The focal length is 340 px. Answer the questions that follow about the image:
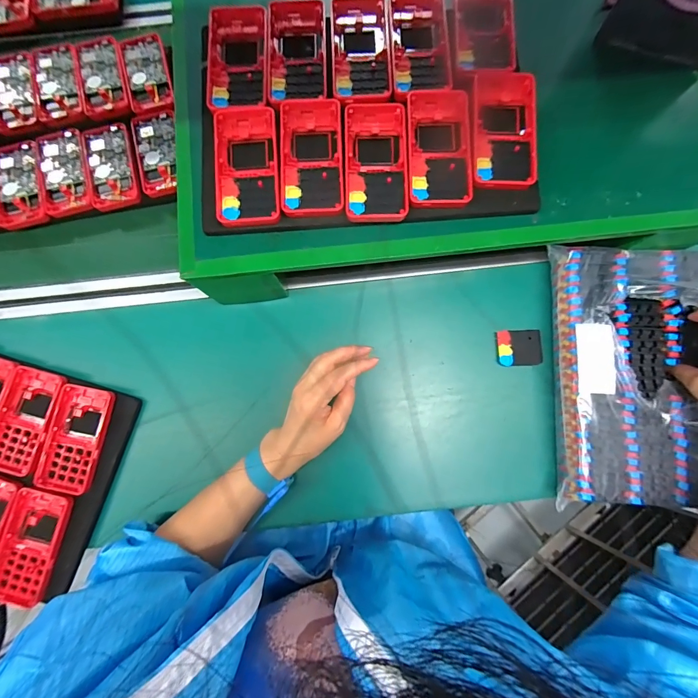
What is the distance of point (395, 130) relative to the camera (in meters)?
0.353

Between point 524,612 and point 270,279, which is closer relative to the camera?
point 270,279

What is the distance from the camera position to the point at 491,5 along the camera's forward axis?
37.8 cm

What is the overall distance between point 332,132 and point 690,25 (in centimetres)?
39.6

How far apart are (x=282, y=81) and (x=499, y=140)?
9.41 inches

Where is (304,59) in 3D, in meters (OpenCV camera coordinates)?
(-0.049, -0.318, 0.369)

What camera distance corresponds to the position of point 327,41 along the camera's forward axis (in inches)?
14.50

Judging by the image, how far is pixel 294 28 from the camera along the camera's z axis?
0.371 meters

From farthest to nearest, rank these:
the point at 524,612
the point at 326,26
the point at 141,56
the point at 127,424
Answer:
the point at 524,612, the point at 141,56, the point at 127,424, the point at 326,26

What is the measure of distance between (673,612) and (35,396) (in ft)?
2.368

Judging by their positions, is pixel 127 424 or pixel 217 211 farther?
pixel 127 424

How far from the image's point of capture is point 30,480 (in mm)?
406

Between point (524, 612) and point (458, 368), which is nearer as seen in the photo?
point (458, 368)

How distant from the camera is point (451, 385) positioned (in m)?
0.430

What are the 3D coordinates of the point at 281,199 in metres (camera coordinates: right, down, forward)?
(-0.067, -0.149, 0.336)

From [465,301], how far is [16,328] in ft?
2.025

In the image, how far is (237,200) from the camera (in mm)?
341

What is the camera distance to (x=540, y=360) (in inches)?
16.91

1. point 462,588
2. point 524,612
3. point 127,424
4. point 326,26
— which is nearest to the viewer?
point 462,588

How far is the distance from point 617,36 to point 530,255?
24.5 centimetres

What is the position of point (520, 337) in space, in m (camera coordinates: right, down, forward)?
(0.220, -0.014, 0.431)

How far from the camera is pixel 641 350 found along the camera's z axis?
39.3 cm

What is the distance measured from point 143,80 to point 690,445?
0.860 m
